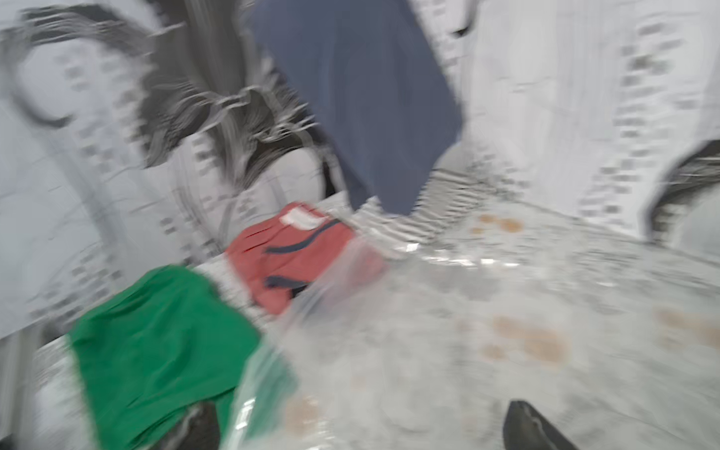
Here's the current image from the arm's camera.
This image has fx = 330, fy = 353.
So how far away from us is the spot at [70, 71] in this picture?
45.7 cm

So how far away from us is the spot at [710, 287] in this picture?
38.6 cm

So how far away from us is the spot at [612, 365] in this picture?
33.0 cm

